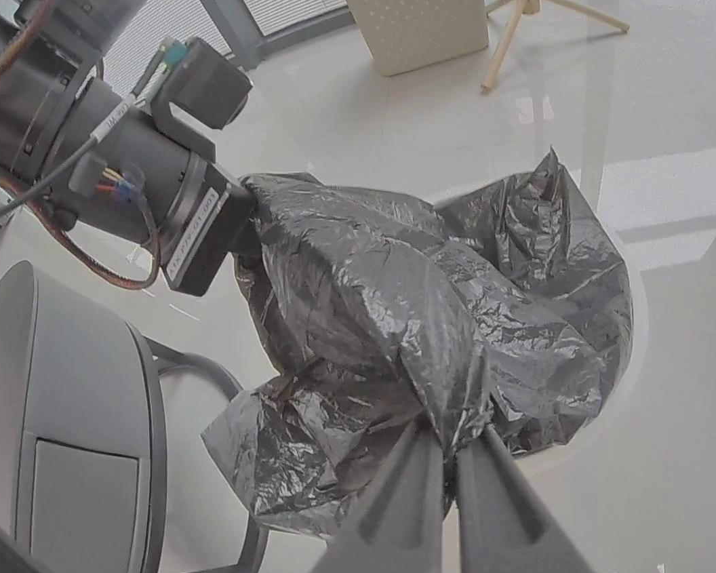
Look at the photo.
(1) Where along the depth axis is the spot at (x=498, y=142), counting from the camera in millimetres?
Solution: 604 millimetres
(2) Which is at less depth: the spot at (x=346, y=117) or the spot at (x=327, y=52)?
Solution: The spot at (x=346, y=117)
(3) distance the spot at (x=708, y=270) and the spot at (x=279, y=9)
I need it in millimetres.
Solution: 1676 millimetres
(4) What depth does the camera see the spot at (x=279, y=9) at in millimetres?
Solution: 1218 millimetres
